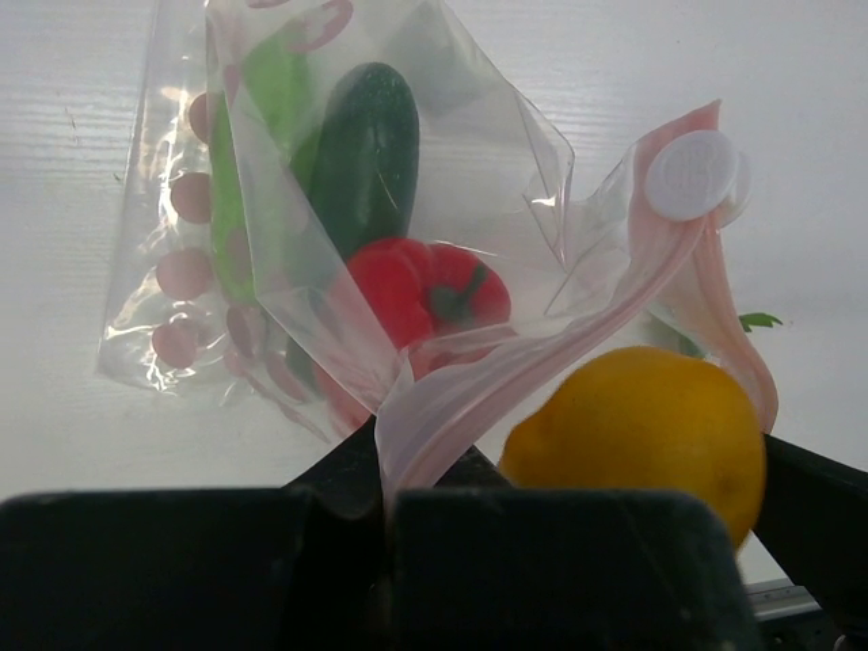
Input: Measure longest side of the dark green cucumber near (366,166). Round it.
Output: 10 centimeters
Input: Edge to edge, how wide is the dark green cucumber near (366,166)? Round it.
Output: 5 centimeters
